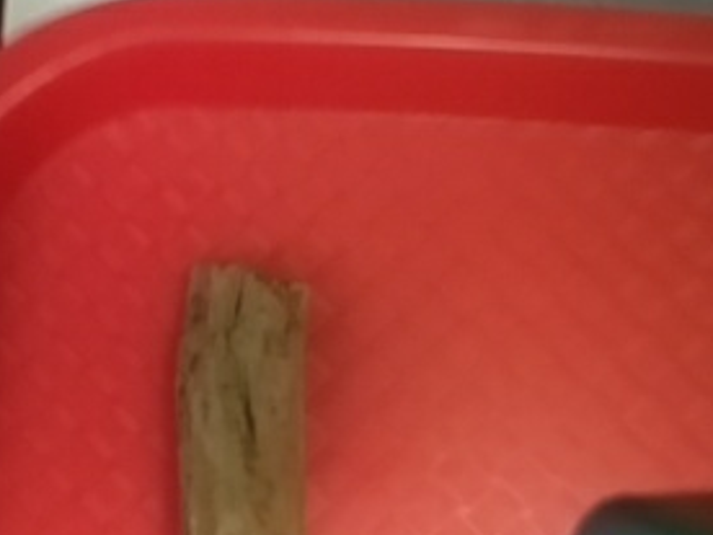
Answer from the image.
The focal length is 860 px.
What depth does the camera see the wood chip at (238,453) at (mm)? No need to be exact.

~136 millimetres

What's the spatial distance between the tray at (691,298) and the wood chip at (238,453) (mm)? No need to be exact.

~88 millimetres

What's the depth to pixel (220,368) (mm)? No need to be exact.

~139 millimetres

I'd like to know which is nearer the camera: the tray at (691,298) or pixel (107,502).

Pixel (107,502)

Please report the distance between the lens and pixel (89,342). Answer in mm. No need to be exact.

~146 millimetres

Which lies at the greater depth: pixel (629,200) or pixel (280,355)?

Pixel (629,200)

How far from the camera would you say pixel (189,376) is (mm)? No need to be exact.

~140 millimetres

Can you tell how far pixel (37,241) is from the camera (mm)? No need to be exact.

~149 millimetres

